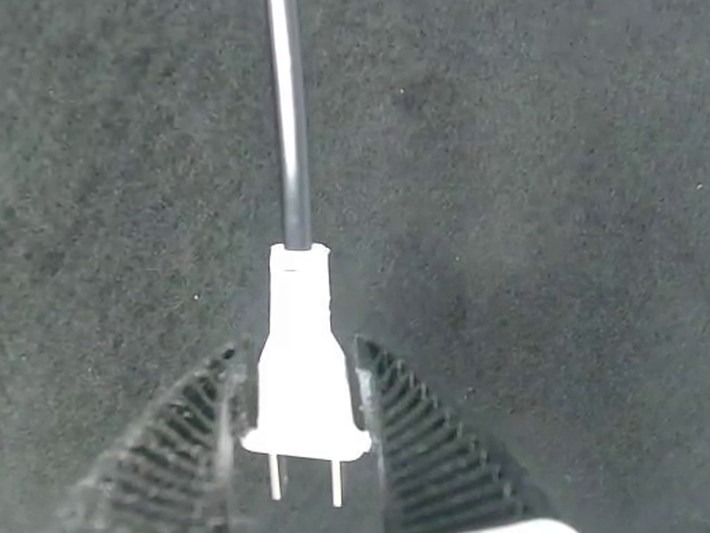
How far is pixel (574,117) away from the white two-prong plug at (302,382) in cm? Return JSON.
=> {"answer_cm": 14.0}
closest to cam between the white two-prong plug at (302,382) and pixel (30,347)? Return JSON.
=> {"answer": "white two-prong plug at (302,382)"}
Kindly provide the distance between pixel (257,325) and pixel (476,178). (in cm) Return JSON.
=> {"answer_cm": 8.4}
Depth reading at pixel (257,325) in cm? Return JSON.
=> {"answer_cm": 19.1}
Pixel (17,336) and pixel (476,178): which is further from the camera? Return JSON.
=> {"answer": "pixel (476,178)"}
